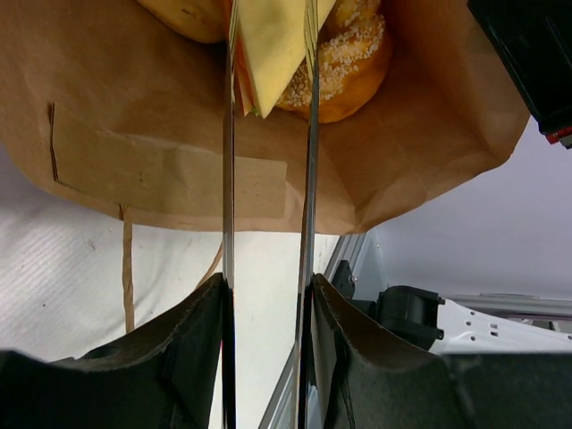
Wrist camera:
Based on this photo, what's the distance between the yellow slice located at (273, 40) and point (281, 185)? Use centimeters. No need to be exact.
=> Looks like 9 cm.
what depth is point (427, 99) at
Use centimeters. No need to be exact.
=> I'd say 29 cm.
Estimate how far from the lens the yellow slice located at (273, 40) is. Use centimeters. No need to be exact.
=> About 21 cm.
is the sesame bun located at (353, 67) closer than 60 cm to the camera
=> Yes.
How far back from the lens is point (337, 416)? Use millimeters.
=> Looks like 75 mm.
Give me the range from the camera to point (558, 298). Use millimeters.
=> Roughly 705 mm.
